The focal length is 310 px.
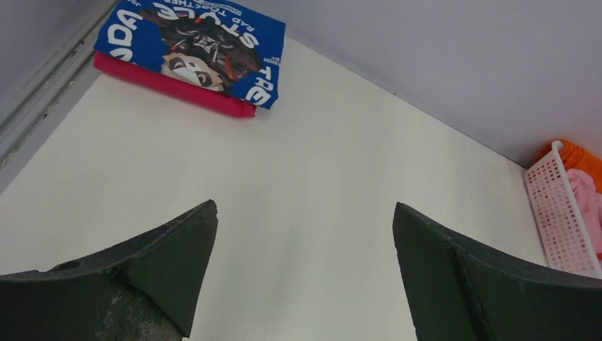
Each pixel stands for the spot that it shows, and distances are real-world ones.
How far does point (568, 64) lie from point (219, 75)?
64.2cm

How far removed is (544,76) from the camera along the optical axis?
0.604 meters

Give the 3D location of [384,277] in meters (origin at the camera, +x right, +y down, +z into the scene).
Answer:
(0.122, 0.162, 0.478)

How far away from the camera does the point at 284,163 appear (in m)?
0.487

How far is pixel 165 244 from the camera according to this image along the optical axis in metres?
0.093

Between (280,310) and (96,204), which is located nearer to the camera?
(96,204)

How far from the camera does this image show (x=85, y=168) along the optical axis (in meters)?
0.363

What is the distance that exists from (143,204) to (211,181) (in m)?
0.088

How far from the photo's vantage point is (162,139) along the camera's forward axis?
0.418 m

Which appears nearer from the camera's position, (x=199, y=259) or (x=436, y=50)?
(x=199, y=259)

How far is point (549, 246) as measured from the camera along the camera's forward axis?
669 mm

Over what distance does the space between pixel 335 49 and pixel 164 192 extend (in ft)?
1.454

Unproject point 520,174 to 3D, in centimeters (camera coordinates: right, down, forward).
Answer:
(55.0, 0.3, 78.0)

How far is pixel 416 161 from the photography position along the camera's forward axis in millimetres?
624

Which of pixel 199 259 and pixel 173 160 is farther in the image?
pixel 173 160

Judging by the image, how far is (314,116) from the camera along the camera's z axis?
55.5 centimetres

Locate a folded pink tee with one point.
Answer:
(170, 84)

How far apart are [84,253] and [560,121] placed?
3.009ft
